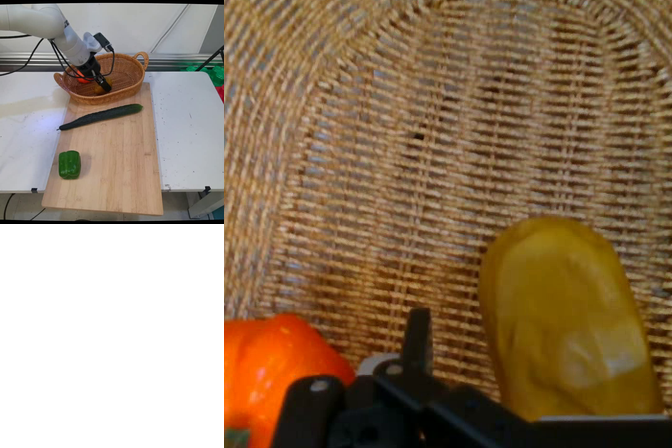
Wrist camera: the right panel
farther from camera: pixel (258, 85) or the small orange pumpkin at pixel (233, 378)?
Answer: pixel (258, 85)
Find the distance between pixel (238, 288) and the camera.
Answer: 250 mm
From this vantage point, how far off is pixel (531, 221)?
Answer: 212 mm
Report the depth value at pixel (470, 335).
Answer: 238 mm
